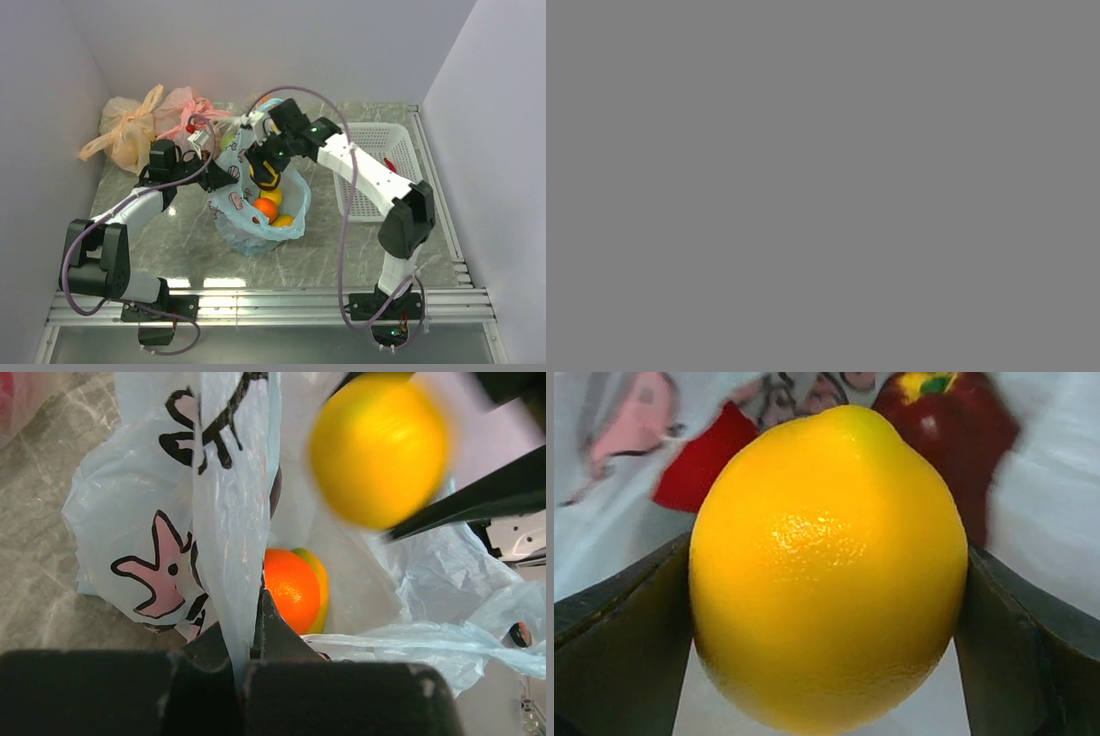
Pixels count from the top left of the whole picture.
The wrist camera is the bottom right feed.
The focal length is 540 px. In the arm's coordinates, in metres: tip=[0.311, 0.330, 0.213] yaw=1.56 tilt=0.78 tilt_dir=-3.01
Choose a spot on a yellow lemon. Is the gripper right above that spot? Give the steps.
Yellow lemon: at (826, 565)
Where the gripper would land: (824, 546)
Offset right in the image ≈ 0.008 m
Offset up in the image ≈ 0.006 m, ignoring height (the point only appears below the landing spot because of the viewpoint)
Image right, in the arm's axes = (cos(yaw), sin(yaw)) = (cos(1.56), sin(1.56)) = (0.011, 1.000)
Image up, in the arm's axes = (-sin(yaw), cos(yaw)) = (-1.000, 0.011)
Move = offset right × image right + offset up × image up = 0.008 × (0.011, 1.000) + 0.006 × (-1.000, 0.011) = (-0.006, 0.008) m
New position = tip + move = (0.311, 0.330) + (-0.006, 0.008) = (0.305, 0.338) m
Distance to move = √((-0.006)² + 0.008²) = 0.010 m
Lined up (within 0.02 m)? 0.010 < 0.02, so yes
